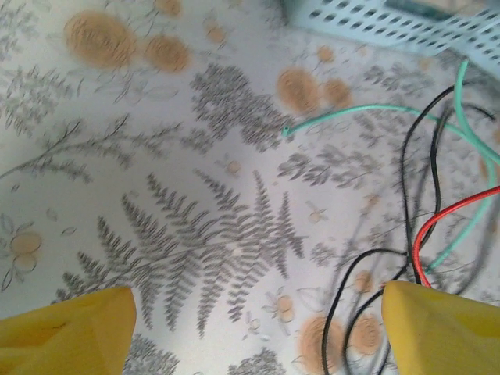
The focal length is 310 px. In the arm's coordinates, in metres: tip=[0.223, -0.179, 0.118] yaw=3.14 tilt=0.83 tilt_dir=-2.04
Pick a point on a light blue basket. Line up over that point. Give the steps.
Light blue basket: at (365, 21)
Spot straight below the gripper: (183, 287)
Offset right in the image ≈ 0.136 m
Offset up in the image ≈ 0.213 m
Image right, in the arm's axes = (cos(yaw), sin(yaw)) = (cos(3.14), sin(3.14)) = (-1.000, 0.002)
Image up, in the arm's axes = (-sin(yaw), cos(yaw)) = (-0.002, -1.000)
Move = offset right × image right + offset up × image up = 0.136 × (-1.000, 0.002) + 0.213 × (-0.002, -1.000) = (-0.136, -0.213) m
Goal = tip + move = (0.223, -0.179) + (-0.136, -0.213) = (0.087, -0.392) m
Length of the move = √((-0.136)² + (-0.213)²) = 0.253 m
Lined up already (within 0.02 m)? 0.253 ≥ 0.02, so no
